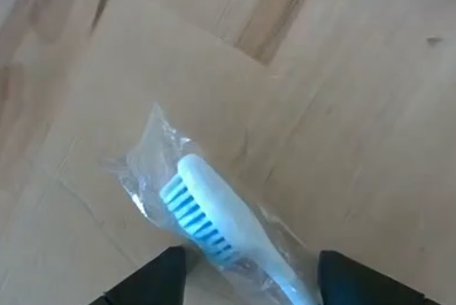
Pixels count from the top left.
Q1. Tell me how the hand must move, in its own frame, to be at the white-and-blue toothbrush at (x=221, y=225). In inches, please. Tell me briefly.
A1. 0.4 in left, 0.7 in up and 0.4 in back, gripper frame.

